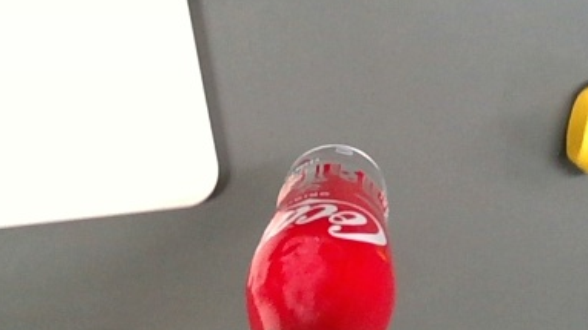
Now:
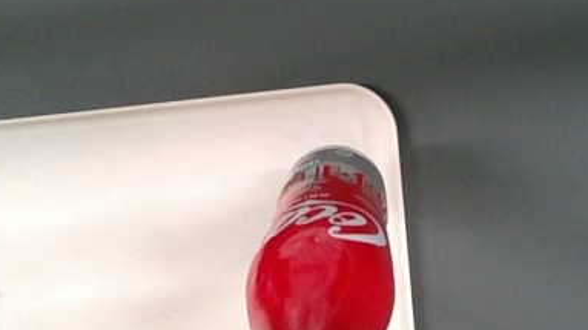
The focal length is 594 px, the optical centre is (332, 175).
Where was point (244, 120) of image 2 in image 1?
out of view
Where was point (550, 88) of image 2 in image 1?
out of view
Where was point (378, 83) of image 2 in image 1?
out of view
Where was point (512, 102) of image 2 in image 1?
out of view
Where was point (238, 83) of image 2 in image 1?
out of view
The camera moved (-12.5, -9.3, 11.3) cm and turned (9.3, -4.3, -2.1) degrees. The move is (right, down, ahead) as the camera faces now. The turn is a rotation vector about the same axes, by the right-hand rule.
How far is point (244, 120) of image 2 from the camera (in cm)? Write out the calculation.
Same point in image 1: out of view, so can't triangulate
Estimated depth ≈ 40.1 cm
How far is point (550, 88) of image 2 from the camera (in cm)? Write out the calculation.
Same point in image 1: out of view, so can't triangulate
Estimated depth ≈ 38.1 cm
